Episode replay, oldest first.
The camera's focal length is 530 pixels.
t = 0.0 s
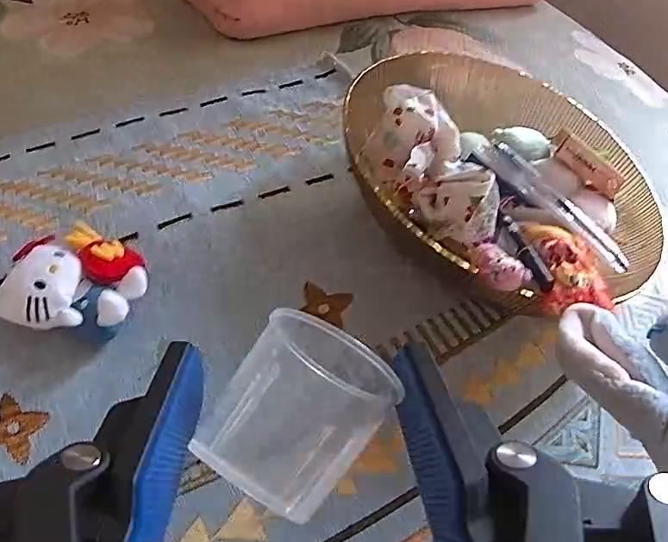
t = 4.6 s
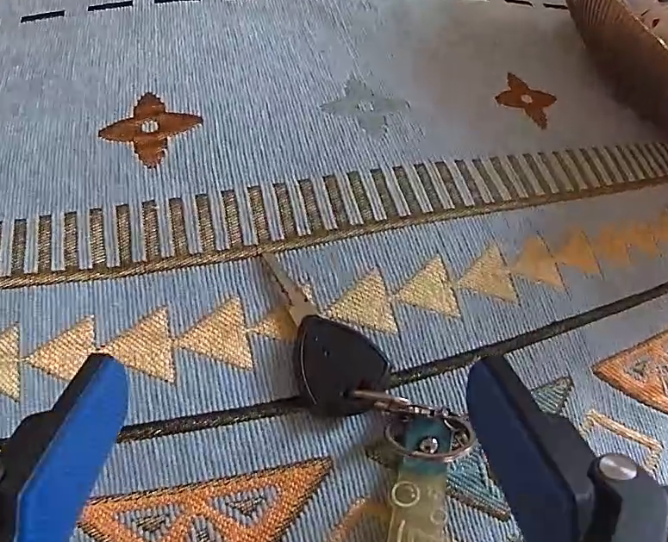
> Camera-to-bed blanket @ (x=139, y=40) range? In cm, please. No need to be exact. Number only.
24
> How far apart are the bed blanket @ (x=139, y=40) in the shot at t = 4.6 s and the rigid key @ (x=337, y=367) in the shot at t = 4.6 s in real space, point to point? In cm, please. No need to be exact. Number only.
19
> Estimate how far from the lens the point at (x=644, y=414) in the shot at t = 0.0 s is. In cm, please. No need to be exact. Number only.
15
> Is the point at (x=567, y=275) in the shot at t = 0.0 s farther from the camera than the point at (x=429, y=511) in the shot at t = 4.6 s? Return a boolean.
true
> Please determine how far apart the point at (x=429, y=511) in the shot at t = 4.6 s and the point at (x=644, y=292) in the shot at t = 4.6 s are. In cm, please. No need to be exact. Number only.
15
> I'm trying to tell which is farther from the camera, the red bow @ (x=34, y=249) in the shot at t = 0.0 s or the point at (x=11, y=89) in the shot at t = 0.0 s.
point at (x=11, y=89) in the shot at t = 0.0 s
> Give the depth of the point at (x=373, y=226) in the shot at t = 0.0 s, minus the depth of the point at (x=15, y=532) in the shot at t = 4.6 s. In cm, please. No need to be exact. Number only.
32
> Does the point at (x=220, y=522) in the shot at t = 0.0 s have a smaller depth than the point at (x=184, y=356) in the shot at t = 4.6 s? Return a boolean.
false
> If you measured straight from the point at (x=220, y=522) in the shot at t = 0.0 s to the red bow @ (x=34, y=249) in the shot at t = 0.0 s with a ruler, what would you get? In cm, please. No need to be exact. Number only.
19
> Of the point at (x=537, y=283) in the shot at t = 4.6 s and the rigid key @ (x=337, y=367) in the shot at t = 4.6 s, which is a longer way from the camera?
point at (x=537, y=283) in the shot at t = 4.6 s
